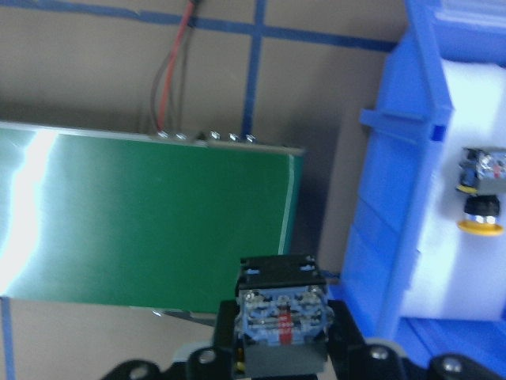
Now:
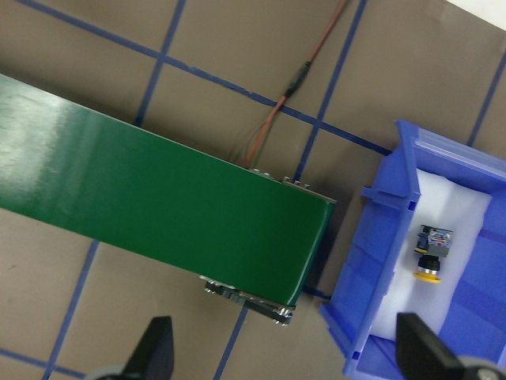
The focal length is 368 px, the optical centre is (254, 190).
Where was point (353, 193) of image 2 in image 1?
[341, 126]
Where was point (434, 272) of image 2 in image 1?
[491, 219]
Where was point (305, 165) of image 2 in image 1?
[255, 101]
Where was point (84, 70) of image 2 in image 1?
out of view
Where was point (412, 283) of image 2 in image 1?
[458, 240]
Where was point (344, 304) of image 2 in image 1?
[356, 293]
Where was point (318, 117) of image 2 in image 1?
[255, 20]
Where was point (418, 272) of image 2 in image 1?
[466, 222]
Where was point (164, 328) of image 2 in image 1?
on the gripper
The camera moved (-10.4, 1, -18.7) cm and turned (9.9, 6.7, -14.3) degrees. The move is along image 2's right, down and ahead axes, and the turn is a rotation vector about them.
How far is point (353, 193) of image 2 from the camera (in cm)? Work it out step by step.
Match in image 1: (341, 126)
Lens distortion: small
Without the rotation = (341, 126) rotated by (-9.9, -6.7, 14.3) degrees = (301, 208)
Parallax in x = 301 - 353 = -52 px
Pixels from centre = 301 - 254 = 47 px
Depth = (focal length * move right - pixels from centre * move ahead) / parallax = (368 * (-10.4) - 47 * (-18.7)) / (-52) = (-3827.2 - (-878.9)) / (-52) = -2948.3 / (-52) = 56.7 cm
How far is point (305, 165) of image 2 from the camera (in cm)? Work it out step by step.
Match in image 1: (255, 101)
Lens distortion: small
Without the rotation = (255, 101) rotated by (-9.9, -6.7, 14.3) degrees = (226, 163)
Parallax in x = 226 - 305 = -79 px
Pixels from centre = 226 - 254 = -28 px
Depth = (focal length * move right - pixels from centre * move ahead) / parallax = (368 * (-10.4) - (-28) * (-18.7)) / (-79) = (-3827.2 - 523.6) / (-79) = -4350.8 / (-79) = 55.1 cm
